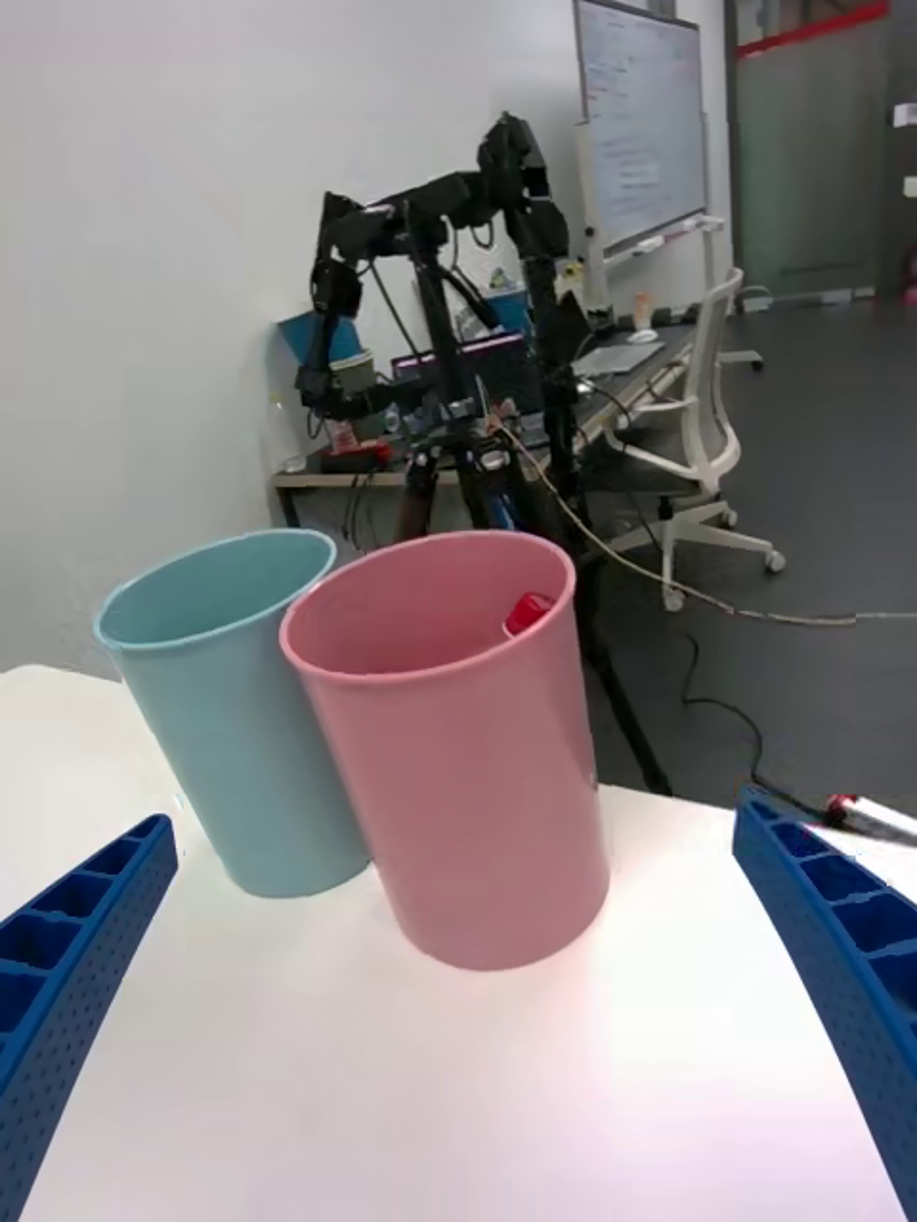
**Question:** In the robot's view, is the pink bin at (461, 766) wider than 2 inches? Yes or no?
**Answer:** yes

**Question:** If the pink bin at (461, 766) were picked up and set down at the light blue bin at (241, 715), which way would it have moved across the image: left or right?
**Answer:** left

